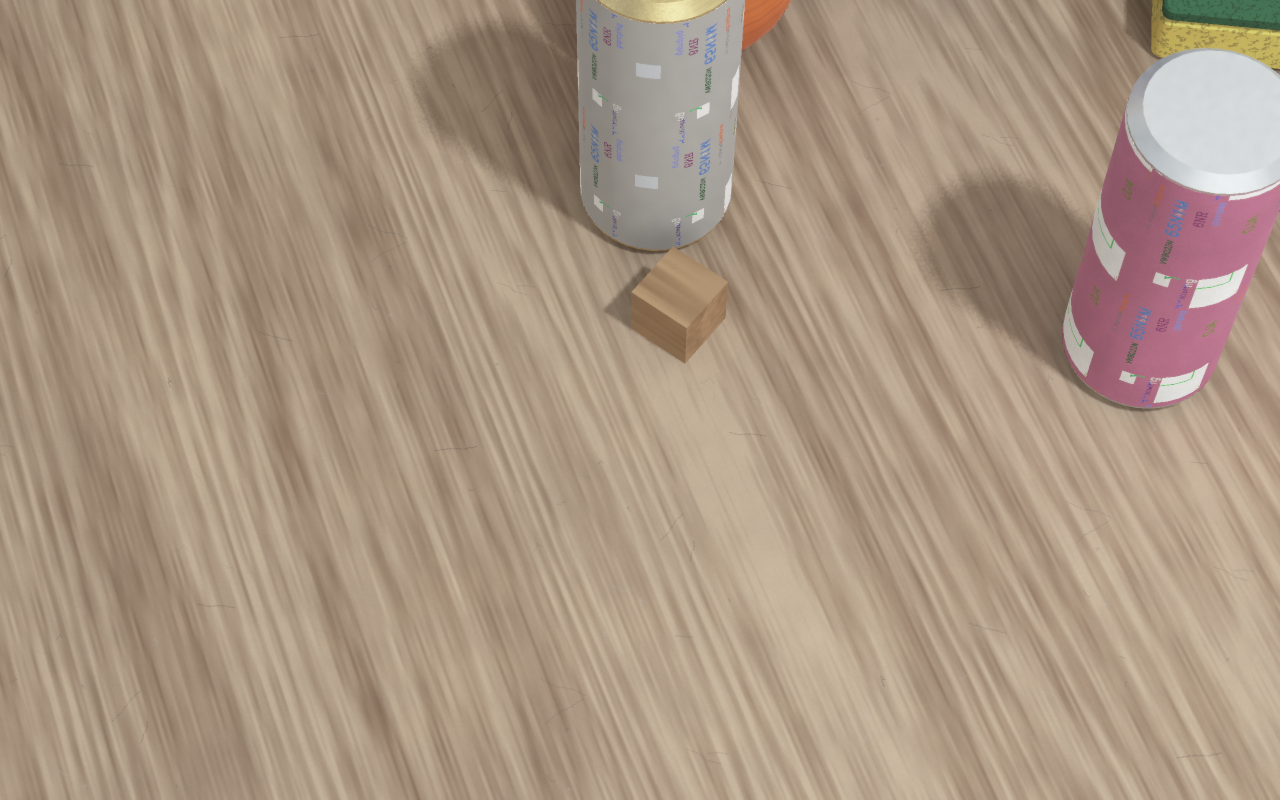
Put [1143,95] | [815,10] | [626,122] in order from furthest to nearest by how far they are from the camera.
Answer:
[815,10] > [626,122] > [1143,95]

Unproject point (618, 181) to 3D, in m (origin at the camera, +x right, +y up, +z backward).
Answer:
(-0.007, 0.073, -0.840)

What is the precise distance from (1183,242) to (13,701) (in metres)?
0.387

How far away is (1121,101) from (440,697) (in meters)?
0.331

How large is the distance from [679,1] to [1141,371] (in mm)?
197

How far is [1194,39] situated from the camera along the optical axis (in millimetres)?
905

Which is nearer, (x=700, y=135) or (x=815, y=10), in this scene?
(x=700, y=135)

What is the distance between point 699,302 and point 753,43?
0.360ft

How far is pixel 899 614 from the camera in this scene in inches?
31.76

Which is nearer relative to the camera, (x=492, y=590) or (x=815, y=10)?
(x=492, y=590)

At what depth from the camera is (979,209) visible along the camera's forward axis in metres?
0.884

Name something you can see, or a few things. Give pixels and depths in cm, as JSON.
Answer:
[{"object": "can", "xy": [1176, 228], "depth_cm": 75.0}]

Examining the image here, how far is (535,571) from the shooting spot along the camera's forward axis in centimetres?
81.3

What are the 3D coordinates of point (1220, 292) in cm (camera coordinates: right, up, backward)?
(18.0, 3.3, -78.1)

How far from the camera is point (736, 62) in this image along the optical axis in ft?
2.639

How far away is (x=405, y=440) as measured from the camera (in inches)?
32.94

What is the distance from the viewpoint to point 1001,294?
0.867m

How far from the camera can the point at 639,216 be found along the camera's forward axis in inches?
33.57
